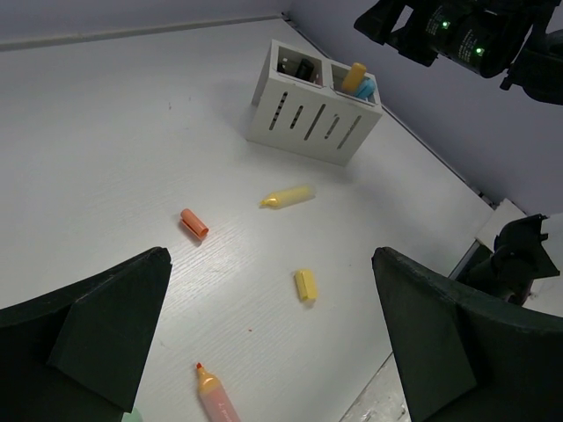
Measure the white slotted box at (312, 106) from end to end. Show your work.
Physical span ≈ 21.8 cm
Edge pixels: (256, 88), (372, 127)
Span in the image = sqrt((372 - 256)^2 + (127 - 88)^2) = 122 px
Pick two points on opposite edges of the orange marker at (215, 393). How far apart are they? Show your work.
Physical span ≈ 2.4 cm
Edge pixels: (202, 401), (223, 389)
Span in the image = sqrt((223 - 202)^2 + (401 - 389)^2) = 24 px
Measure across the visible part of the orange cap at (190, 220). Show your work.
Physical span ≈ 4.4 cm
Edge pixels: (181, 212), (205, 235)
Span in the image = sqrt((205 - 181)^2 + (235 - 212)^2) = 33 px
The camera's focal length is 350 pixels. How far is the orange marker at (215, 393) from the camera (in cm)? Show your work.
Depth = focal length * physical span / span in the image = 350 * 2.4 / 24 = 35.0 cm
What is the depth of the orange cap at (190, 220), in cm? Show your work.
Depth = focal length * physical span / span in the image = 350 * 4.4 / 33 = 46.7 cm
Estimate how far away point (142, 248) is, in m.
0.417
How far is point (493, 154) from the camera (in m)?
0.739
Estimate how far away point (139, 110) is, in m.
0.540
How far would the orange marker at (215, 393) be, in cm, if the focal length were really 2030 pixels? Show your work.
Depth = focal length * physical span / span in the image = 2030 * 2.4 / 24 = 203.0 cm
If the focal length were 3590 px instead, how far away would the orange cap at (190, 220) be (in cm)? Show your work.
Depth = focal length * physical span / span in the image = 3590 * 4.4 / 33 = 478.7 cm
